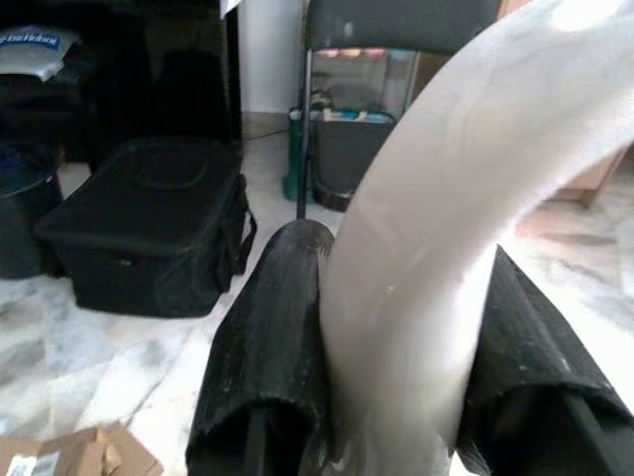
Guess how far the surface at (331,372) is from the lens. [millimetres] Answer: 62 mm.
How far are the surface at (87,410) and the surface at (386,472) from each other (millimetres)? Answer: 905 mm.
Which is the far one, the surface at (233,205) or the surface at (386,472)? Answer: The surface at (233,205).
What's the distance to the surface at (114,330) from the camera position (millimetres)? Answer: 922 mm.
